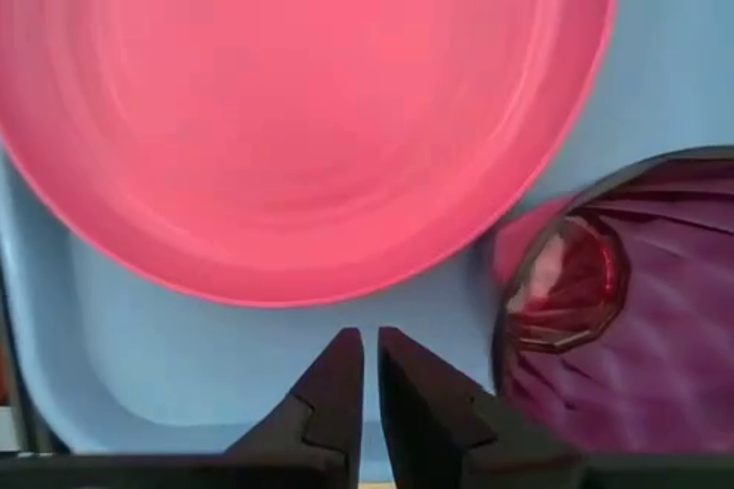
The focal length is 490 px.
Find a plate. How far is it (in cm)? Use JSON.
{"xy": [288, 134], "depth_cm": 21.6}
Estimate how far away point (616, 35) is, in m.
0.198
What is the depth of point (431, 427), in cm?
7.2
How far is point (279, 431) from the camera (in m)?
0.061
